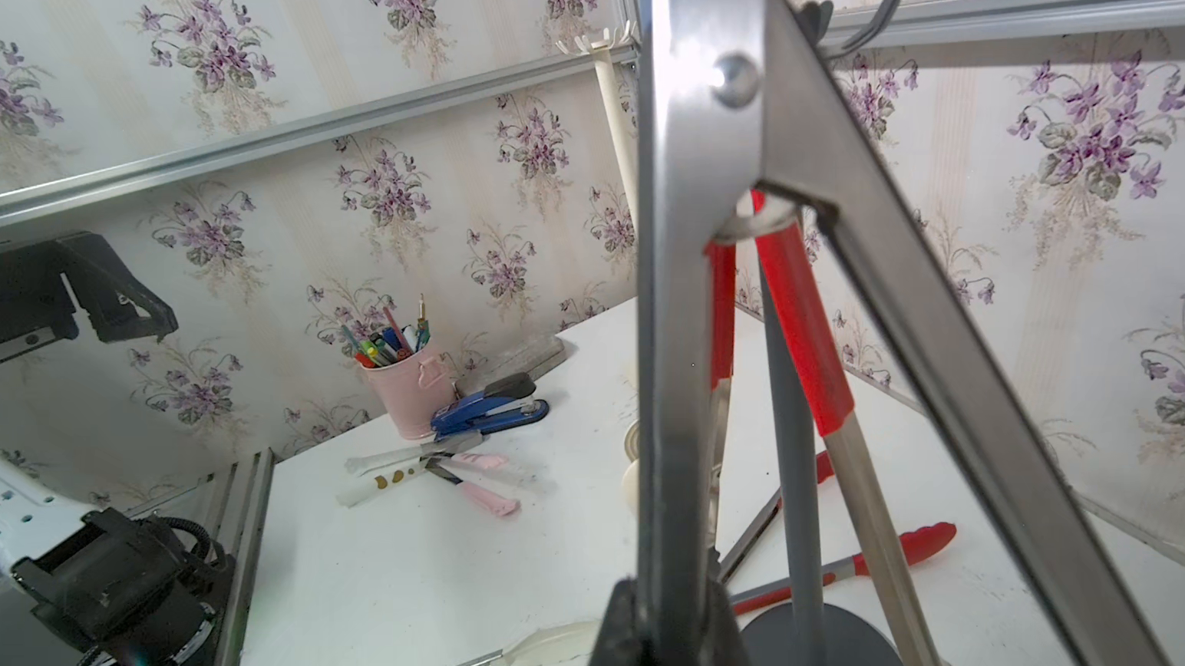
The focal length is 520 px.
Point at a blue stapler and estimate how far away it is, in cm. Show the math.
Position in the image: (481, 414)
Edges: (432, 425), (528, 397)
Size in the image = √((528 - 432)² + (425 - 397)²) = 100 px
Actual size ≈ 13.2 cm
Depth = focal length · actual size / size in the image = 520 · 13.2 / 100 = 68.6 cm
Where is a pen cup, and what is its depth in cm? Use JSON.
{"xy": [414, 383], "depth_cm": 69.3}
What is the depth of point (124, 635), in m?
0.457
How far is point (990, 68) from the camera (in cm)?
46.2
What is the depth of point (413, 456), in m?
0.682
